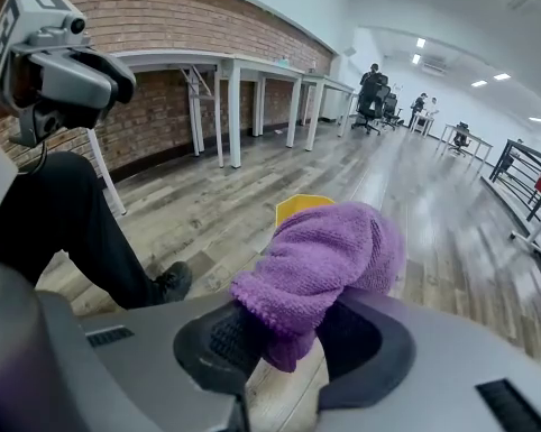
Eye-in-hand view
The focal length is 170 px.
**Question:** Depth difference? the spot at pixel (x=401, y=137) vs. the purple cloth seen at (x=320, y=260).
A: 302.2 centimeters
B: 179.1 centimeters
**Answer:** A

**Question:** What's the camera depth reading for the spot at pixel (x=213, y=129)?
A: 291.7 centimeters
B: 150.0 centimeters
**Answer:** B

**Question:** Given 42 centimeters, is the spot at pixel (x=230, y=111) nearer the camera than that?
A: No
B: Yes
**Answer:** A

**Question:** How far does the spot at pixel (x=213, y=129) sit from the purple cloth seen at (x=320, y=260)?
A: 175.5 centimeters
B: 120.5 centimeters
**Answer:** A

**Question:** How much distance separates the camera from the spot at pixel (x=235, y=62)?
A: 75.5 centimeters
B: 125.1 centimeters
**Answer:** A

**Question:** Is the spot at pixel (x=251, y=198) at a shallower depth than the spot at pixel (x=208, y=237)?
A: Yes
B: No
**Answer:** B

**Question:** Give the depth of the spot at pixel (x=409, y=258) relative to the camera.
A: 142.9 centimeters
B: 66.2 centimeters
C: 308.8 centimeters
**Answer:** B

